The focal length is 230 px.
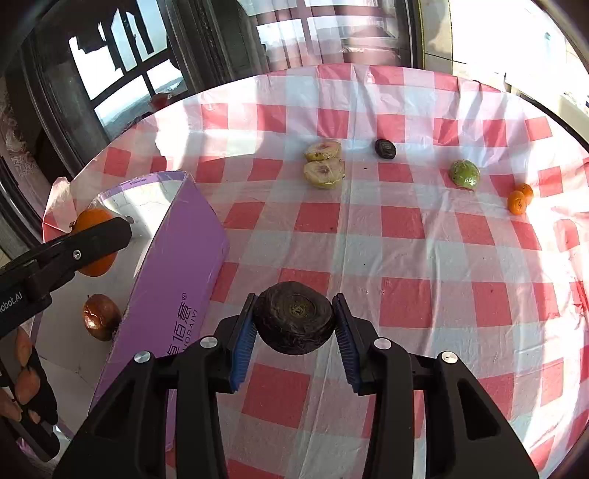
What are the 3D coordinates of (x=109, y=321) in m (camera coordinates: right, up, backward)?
(-0.250, -0.102, -0.215)

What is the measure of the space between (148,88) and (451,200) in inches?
96.06

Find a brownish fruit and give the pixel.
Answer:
[101,321]

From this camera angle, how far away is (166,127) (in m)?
0.37

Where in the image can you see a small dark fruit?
[384, 148]

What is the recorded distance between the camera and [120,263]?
326 millimetres

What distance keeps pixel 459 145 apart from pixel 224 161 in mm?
457

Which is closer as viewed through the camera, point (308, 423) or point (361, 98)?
point (308, 423)

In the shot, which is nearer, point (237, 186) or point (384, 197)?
point (384, 197)

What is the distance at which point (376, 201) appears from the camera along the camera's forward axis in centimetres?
30.1

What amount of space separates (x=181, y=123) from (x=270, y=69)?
328mm

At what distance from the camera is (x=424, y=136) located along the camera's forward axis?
0.34 m

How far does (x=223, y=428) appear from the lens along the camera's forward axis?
0.524 feet

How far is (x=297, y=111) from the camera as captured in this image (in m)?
0.35

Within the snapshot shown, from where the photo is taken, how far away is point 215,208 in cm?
35.9

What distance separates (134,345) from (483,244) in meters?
0.39

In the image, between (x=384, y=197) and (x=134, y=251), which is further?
(x=134, y=251)

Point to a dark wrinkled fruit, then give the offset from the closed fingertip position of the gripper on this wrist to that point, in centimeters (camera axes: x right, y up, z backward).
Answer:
(294,317), offset (-0.2, 0.4, 3.1)

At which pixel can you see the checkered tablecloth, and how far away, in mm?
[405,258], 239 mm

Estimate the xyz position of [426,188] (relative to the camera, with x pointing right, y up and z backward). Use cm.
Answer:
(20.0, 8.7, -30.0)

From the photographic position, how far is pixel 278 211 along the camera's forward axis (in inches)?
12.74
